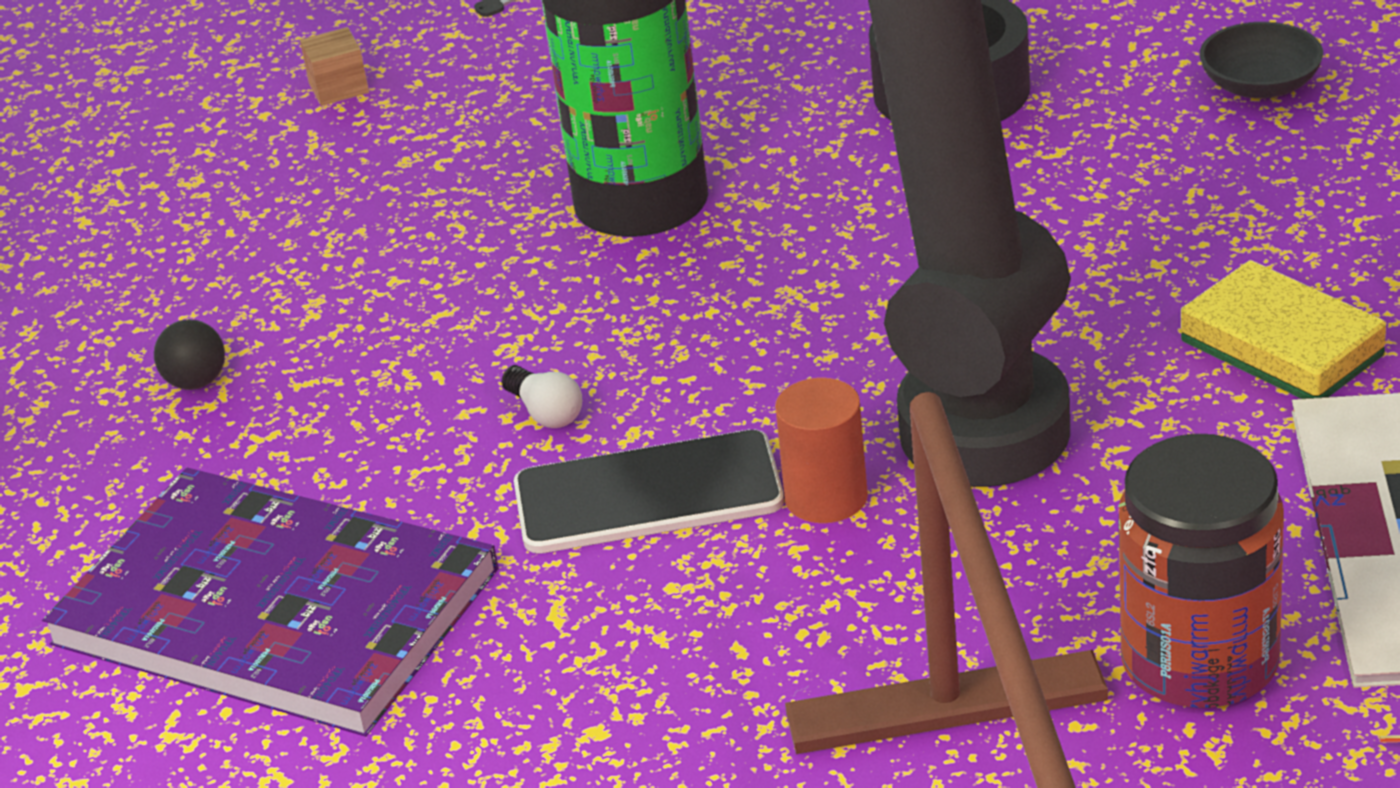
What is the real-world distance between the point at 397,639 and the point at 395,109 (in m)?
0.571

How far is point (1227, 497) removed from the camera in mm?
1385

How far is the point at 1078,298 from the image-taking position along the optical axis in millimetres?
1732

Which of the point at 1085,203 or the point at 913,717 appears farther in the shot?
the point at 1085,203

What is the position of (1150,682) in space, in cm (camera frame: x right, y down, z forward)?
(22.5, 14.4, 144.3)

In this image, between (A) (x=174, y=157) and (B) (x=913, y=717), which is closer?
(B) (x=913, y=717)

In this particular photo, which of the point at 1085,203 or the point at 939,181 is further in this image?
the point at 1085,203

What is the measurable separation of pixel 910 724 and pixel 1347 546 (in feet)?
0.854

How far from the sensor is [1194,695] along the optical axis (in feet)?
4.701

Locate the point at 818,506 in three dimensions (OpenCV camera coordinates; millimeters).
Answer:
(65, 62, 1581)

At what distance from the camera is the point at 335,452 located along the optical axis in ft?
5.528

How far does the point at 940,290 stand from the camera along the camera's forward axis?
1.532m

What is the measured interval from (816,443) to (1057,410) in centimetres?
14.2

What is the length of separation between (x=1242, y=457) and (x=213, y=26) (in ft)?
3.218

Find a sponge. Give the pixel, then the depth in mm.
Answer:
[1283,332], 1644 mm

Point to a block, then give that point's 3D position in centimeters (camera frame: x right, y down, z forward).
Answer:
(334, 66), at (-25.2, -22.6, 198.8)

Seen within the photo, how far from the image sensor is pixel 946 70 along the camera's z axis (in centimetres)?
146.9

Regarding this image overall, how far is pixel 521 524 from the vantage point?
1.604 m

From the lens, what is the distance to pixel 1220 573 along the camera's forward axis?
1.384 m
